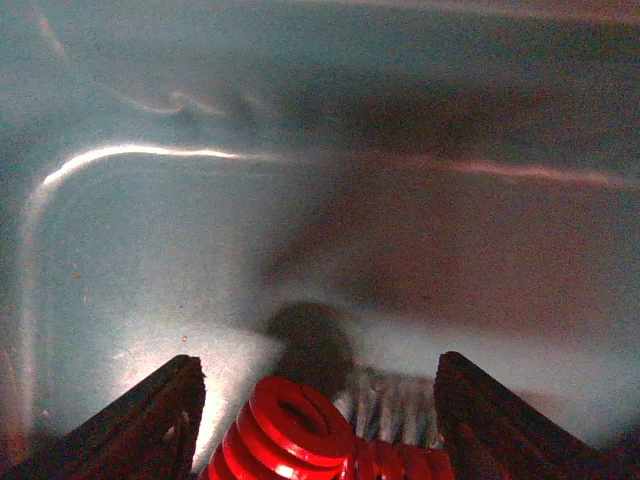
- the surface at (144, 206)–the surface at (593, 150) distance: 122 millimeters
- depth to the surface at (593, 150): 101 millimeters
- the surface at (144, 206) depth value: 108 millimeters
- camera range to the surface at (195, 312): 111 millimeters
